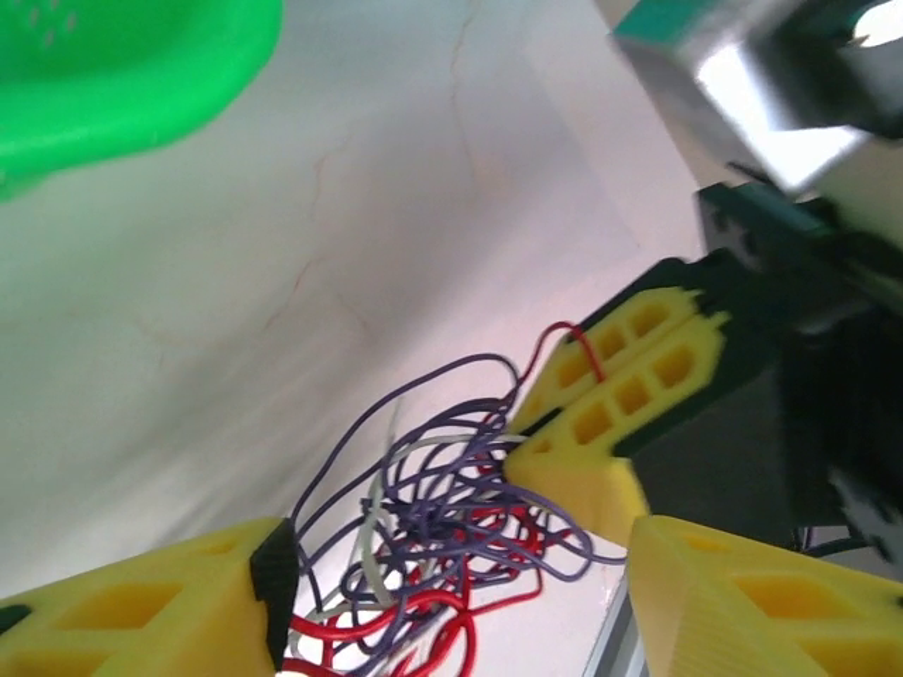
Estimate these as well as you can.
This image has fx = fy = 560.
Q: How far off is the green basket @ x=105, y=78 from the hand's fingertips? A rough figure will do.
A: 4 inches
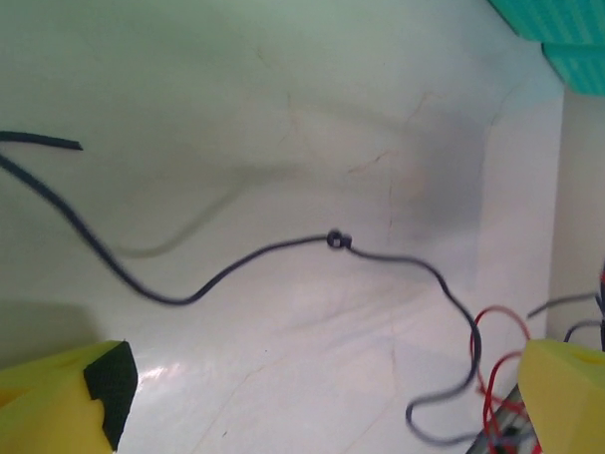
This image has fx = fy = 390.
Q: How far off is the knot @ x=337, y=239 from the hand's fingertips? A rough figure will do.
A: 3 inches
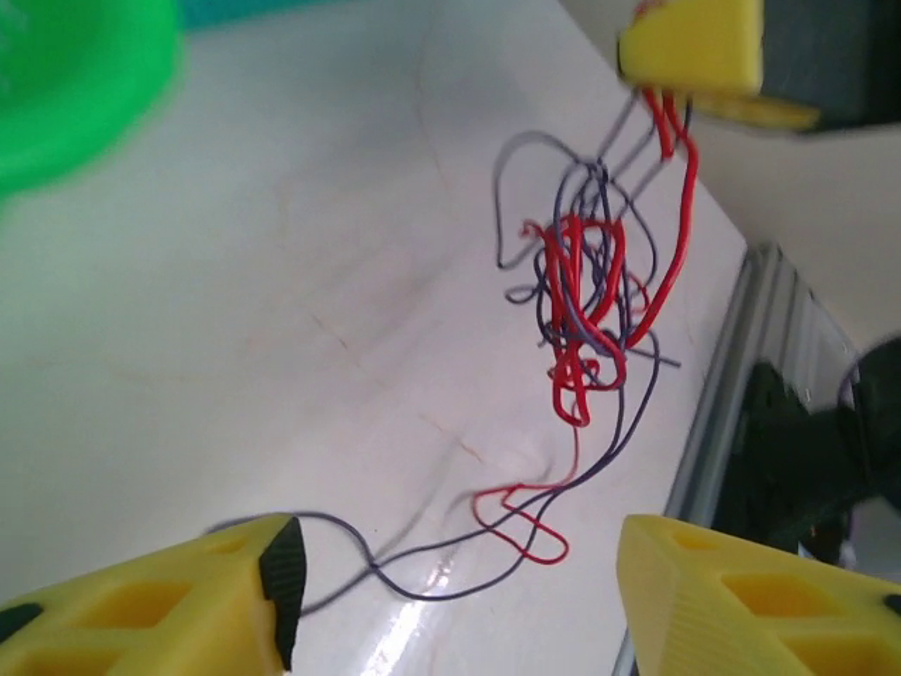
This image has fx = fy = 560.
Q: How far off is the green basket @ x=86, y=64 from the hand's fingertips? A rough figure will do.
A: 5 inches
